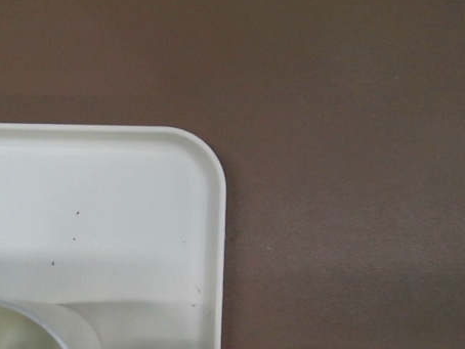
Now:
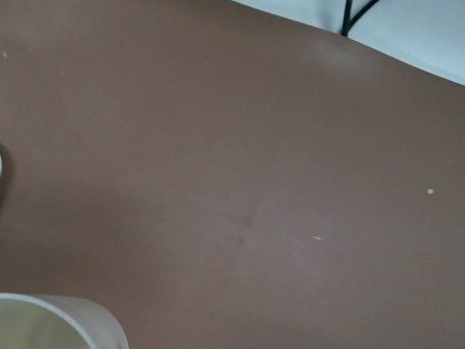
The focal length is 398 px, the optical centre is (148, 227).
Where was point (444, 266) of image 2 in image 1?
out of view
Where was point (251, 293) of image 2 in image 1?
out of view
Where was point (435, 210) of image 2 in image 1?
out of view
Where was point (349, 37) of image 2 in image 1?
out of view
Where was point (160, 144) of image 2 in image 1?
out of view
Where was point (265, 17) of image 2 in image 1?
out of view
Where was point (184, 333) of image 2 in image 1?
out of view
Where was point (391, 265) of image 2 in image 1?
out of view
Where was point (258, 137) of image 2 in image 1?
out of view
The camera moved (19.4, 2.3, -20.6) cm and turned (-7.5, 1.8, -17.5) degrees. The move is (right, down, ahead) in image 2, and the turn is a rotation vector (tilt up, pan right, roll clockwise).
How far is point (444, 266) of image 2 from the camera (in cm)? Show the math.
Same point in image 1: out of view, so can't triangulate
Depth by eye ≈ 41.3 cm
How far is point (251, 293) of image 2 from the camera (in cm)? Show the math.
Same point in image 1: out of view, so can't triangulate
Depth by eye ≈ 41.8 cm
